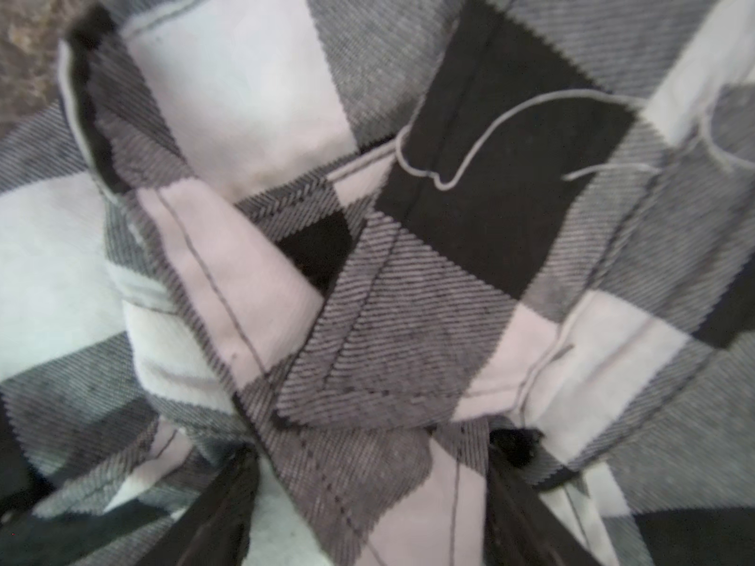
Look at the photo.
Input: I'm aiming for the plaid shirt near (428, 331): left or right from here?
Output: Right.
